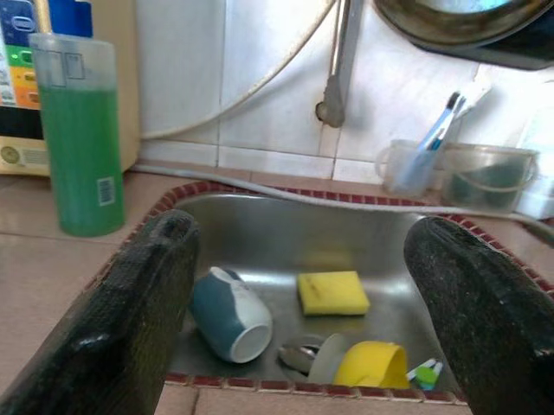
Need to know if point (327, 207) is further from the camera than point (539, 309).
yes
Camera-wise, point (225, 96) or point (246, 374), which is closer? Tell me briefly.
That would be point (246, 374).
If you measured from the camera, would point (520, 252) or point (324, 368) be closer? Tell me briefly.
Point (324, 368) is nearer.
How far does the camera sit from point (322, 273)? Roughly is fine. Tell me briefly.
Looks like 21 in.
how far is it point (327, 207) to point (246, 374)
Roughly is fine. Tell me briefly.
I get 10 in.
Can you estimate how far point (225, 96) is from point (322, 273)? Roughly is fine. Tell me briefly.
Around 12 in, point to point.
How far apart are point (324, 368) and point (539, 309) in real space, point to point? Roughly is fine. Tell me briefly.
Close to 11 in.
